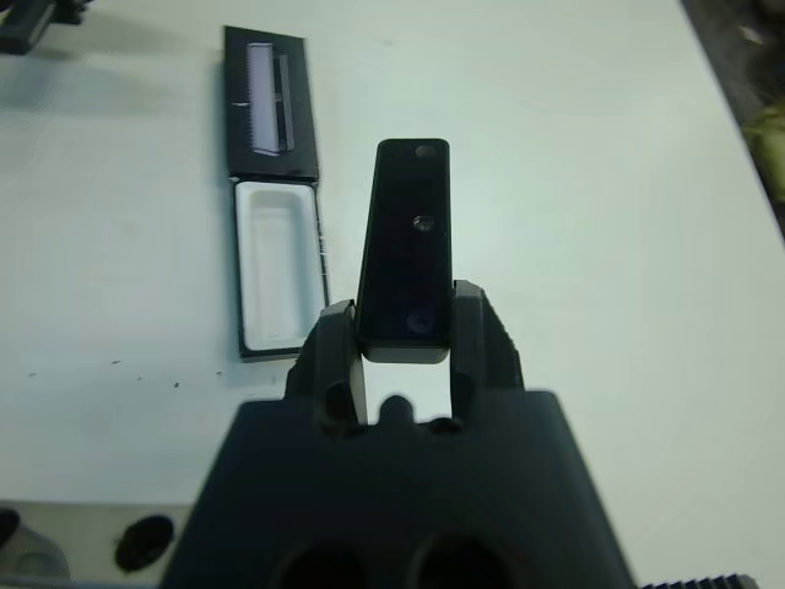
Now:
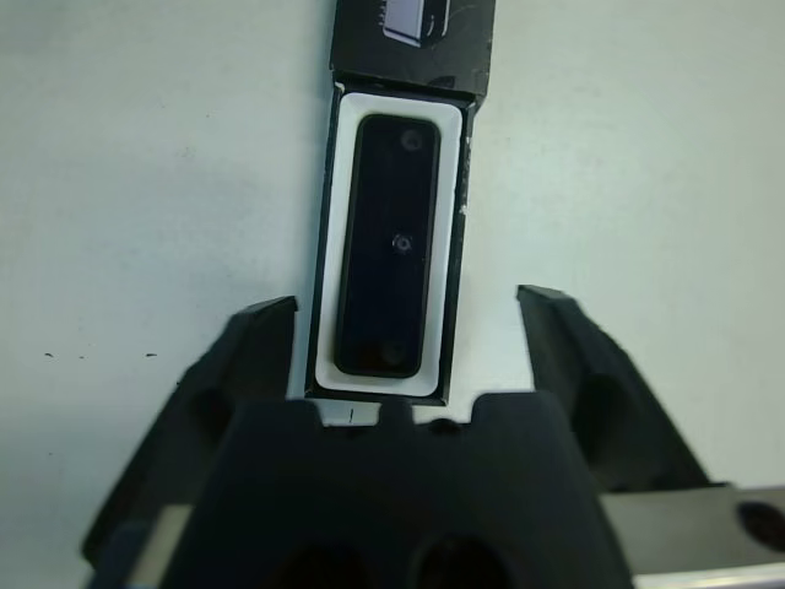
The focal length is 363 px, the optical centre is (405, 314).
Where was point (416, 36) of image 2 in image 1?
[274, 150]
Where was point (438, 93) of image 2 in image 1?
[294, 179]
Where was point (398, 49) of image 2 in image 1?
[264, 158]
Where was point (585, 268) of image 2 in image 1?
hidden
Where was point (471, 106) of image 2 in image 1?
[315, 183]
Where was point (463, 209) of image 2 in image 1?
[321, 238]
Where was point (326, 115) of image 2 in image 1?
[226, 196]
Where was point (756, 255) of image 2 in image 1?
[503, 247]
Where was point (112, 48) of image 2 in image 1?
[63, 168]
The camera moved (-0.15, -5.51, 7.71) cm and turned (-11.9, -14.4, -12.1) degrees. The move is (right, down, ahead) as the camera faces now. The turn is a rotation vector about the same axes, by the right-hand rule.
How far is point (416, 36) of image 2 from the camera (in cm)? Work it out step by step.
Match in image 1: (274, 150)
Lens distortion: small
Corrected for the turn = (274, 150) rotated by (11.9, 14.4, 12.1) degrees = (408, 42)
Parallax in x = 408 - 416 = -8 px, too small to triangulate
Estimated depth ≈ 11.9 cm
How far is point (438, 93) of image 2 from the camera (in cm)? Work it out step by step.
Match in image 1: (294, 179)
Lens distortion: small
Corrected for the turn = (294, 179) rotated by (11.9, 14.4, 12.1) degrees = (422, 79)
Parallax in x = 422 - 438 = -16 px
Pixels from centre = 422 - 405 = 17 px
Depth = (focal length · move right - pixels from centre · move ahead) / parallax = (363 · (-0.15) - 17 · 7.71) / (-16) = (-54.45 - 131.07) / (-16) = -185.52 / (-16) = 11.6 cm
